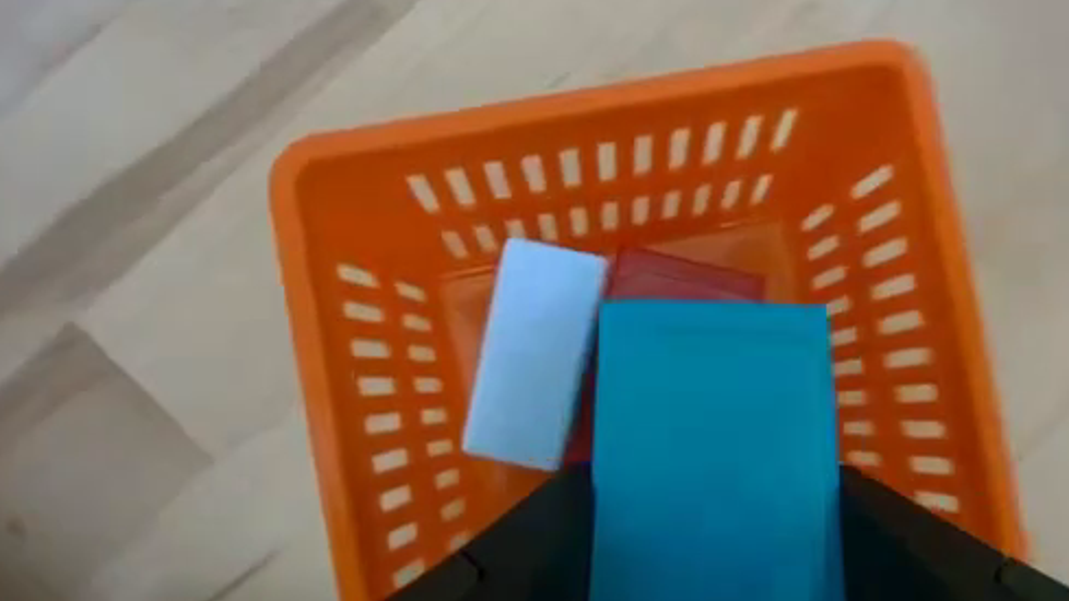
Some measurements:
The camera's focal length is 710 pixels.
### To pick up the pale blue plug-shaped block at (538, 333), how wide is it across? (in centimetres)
~1.5 cm

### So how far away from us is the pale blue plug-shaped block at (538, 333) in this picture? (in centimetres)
~10.7 cm

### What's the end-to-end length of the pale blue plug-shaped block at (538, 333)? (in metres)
~0.033 m

